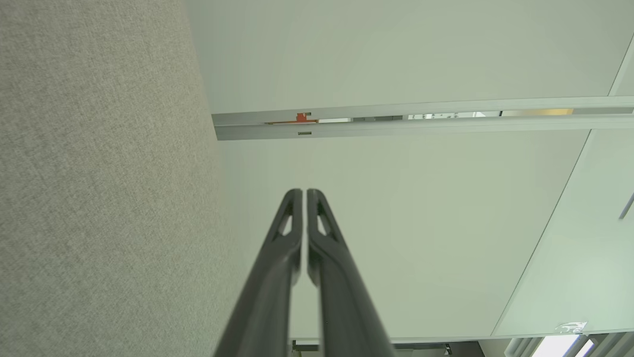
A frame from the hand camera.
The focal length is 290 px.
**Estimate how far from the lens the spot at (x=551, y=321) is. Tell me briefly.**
Somewhere near 120.7 centimetres.

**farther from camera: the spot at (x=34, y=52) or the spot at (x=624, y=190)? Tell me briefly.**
It's the spot at (x=624, y=190).

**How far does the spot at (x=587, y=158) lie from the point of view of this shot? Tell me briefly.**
82.1 centimetres from the camera.

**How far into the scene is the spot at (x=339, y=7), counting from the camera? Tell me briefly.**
It's roughly 61.0 centimetres from the lens.

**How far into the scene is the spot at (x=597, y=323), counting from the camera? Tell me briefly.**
The spot at (x=597, y=323) sits about 121.2 centimetres away.

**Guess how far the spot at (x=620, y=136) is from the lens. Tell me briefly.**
Roughly 79.0 centimetres from the viewpoint.

